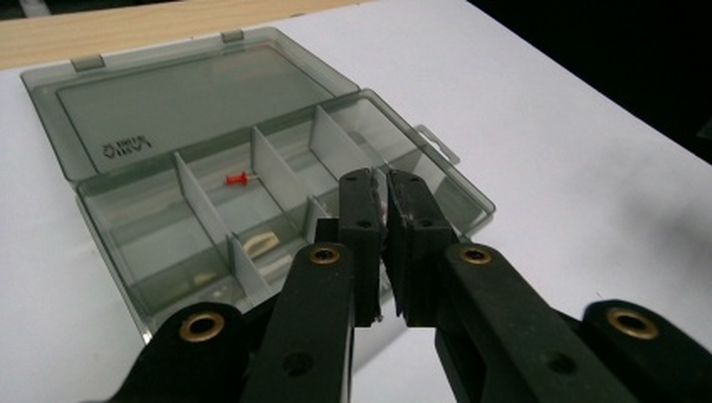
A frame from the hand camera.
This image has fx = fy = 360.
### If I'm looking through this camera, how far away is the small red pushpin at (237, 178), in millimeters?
241

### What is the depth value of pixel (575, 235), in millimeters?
290

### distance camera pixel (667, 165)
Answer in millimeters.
388

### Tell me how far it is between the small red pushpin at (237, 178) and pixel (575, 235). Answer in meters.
0.263

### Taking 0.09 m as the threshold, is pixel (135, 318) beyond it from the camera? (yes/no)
yes

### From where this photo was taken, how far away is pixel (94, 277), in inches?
7.5

